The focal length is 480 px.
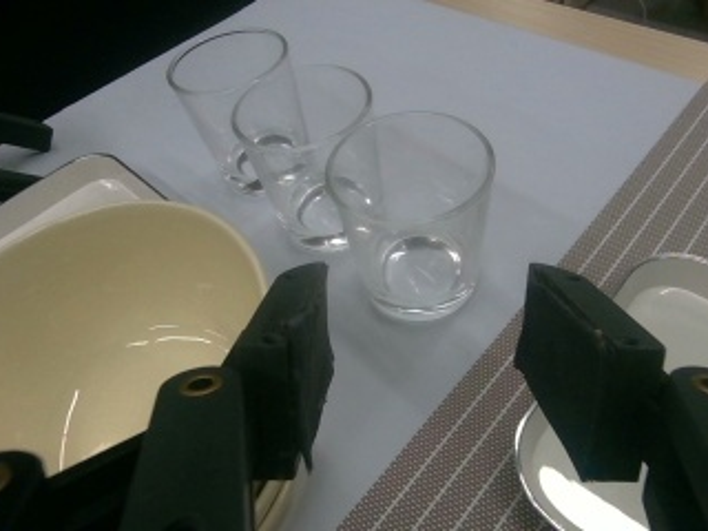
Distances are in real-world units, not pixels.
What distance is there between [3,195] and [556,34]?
0.469m

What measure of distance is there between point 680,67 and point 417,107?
217 millimetres

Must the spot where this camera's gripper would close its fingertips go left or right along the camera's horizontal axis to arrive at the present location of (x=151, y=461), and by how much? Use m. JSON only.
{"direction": "left", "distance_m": 0.038}

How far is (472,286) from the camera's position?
252 mm

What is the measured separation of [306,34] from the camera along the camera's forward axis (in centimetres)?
46.8

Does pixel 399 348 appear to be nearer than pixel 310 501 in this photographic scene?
No

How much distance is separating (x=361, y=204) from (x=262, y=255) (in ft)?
0.266

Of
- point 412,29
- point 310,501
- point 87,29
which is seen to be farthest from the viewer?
point 87,29

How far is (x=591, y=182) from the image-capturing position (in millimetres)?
295

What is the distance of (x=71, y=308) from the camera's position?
0.636 ft

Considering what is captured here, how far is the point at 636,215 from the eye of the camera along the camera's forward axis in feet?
0.895

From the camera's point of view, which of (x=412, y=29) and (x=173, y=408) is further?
(x=412, y=29)

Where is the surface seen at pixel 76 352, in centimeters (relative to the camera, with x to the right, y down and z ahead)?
(-11.2, 3.5, 20.1)

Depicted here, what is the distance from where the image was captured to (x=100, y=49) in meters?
0.521

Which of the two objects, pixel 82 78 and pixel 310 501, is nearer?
pixel 310 501

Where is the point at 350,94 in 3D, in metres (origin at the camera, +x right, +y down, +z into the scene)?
(-0.001, -0.094, 0.263)

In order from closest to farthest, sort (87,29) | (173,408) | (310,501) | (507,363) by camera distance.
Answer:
(173,408) < (310,501) < (507,363) < (87,29)

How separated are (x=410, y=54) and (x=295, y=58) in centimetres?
10.6

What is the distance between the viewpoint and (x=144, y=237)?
7.29 inches

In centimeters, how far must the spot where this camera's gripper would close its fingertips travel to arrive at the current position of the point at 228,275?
9.1

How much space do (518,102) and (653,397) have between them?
327 millimetres

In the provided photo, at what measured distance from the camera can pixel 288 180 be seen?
9.81 inches

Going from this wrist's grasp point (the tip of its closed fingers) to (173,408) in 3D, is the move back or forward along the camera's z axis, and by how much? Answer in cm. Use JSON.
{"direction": "back", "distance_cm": 4.8}

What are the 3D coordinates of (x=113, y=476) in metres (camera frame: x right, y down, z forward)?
(-0.031, 0.028, 0.065)

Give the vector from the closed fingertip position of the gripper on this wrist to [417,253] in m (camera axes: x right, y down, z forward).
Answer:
(0.012, -0.012, 0.093)

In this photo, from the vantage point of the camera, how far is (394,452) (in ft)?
0.714

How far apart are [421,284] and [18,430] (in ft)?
0.563
